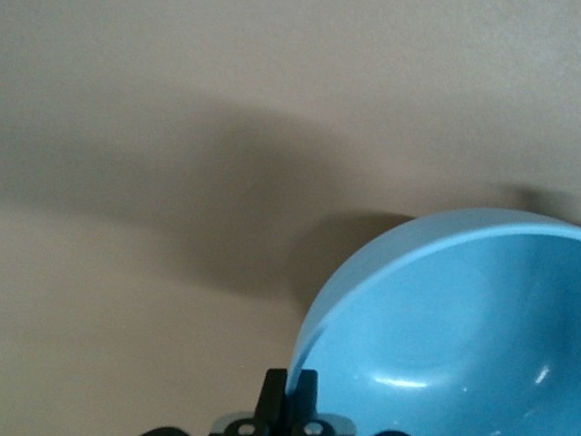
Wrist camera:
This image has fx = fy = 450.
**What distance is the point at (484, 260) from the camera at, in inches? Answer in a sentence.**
The distance from the camera to the point at (484, 260) is 6.8 inches.

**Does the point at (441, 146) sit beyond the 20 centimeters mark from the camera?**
Yes.

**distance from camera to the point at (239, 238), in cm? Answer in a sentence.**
The point at (239, 238) appears at a camera distance of 32.4 centimeters.

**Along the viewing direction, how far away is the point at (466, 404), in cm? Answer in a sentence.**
The camera sees the point at (466, 404) at a depth of 18.9 centimeters.

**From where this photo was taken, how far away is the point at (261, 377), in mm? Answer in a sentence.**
The camera sees the point at (261, 377) at a depth of 375 millimeters.

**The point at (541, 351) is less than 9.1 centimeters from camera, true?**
No.

